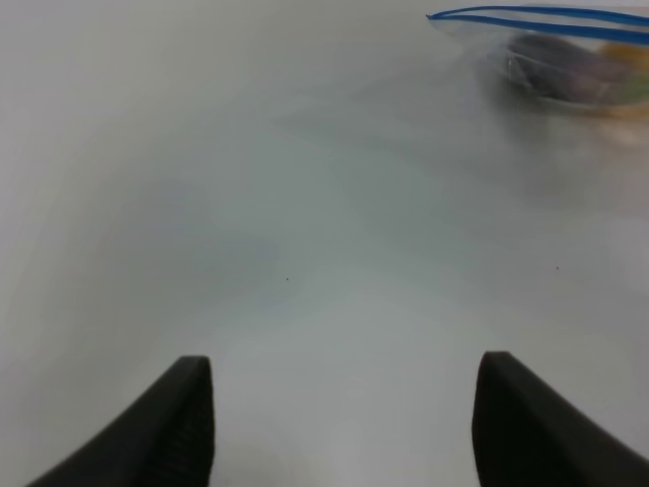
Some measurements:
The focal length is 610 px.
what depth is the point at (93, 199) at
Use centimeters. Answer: 42.6 cm.
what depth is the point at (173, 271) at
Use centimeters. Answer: 39.2 cm.
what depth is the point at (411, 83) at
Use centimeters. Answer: 51.7 cm.
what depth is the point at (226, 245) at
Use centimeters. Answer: 40.6 cm.
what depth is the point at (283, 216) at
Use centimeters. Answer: 42.3 cm.
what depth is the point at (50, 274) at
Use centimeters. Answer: 38.7 cm.
